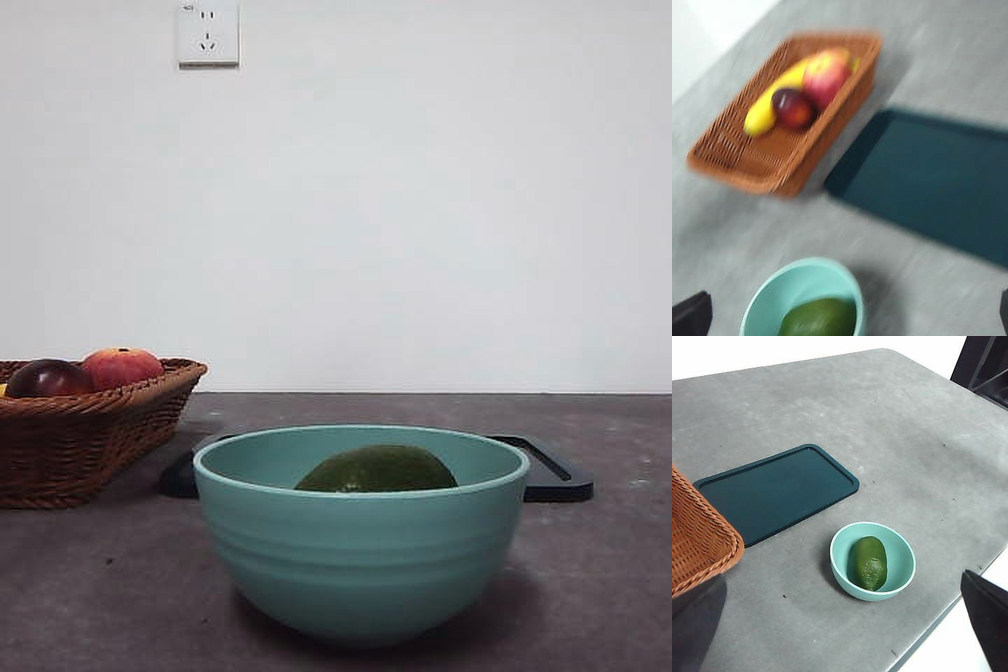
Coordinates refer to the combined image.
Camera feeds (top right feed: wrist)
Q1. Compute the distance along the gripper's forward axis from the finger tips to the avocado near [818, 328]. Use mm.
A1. 182 mm

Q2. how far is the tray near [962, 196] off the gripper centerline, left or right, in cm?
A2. 11.4 cm to the right

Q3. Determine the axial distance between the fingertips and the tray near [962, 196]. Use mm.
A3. 293 mm

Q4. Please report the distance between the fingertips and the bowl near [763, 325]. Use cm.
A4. 28.5 cm

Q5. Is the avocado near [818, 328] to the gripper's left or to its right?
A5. left

